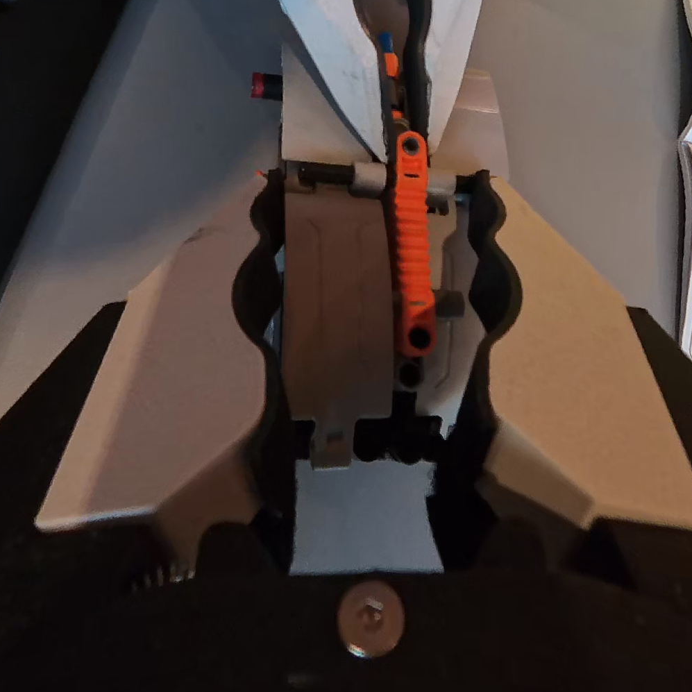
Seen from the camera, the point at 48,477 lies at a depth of seven centimetres.
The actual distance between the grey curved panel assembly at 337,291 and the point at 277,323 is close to two centimetres.
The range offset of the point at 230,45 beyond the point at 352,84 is six centimetres.
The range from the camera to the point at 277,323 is fourteen centimetres.
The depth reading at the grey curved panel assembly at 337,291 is thirteen centimetres.
